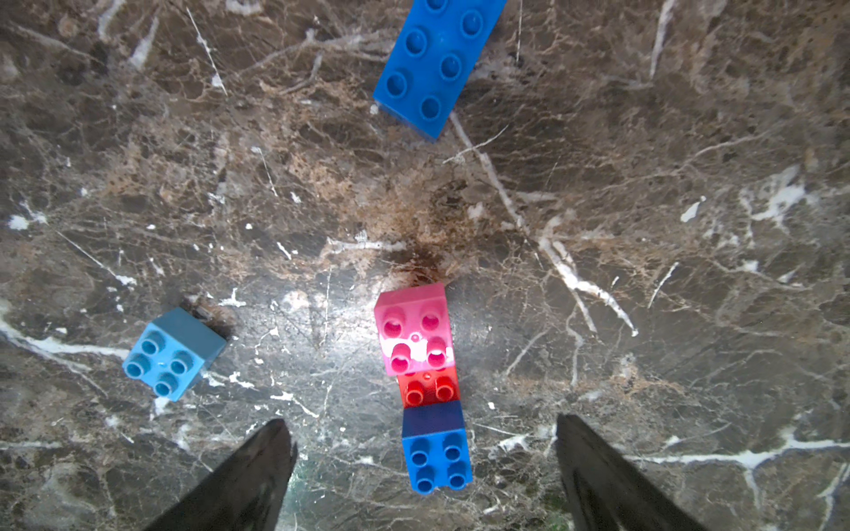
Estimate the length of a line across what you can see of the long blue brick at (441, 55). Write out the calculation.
True size ≈ 3.1 cm
Opposite edges: (399, 34), (471, 71)
Apparent size = √((471 - 399)² + (71 - 34)²) = 81 px
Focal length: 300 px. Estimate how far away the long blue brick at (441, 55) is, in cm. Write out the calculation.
Distance from the camera = focal length · true size / apparent size = 300 · 3.1 / 81 = 11.5 cm
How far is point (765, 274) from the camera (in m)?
0.166
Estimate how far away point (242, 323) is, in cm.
17.1
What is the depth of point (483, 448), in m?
0.195
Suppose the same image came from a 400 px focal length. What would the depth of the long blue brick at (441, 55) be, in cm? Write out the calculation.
Distance from the camera = focal length · true size / apparent size = 400 · 3.1 / 81 = 15.3 cm
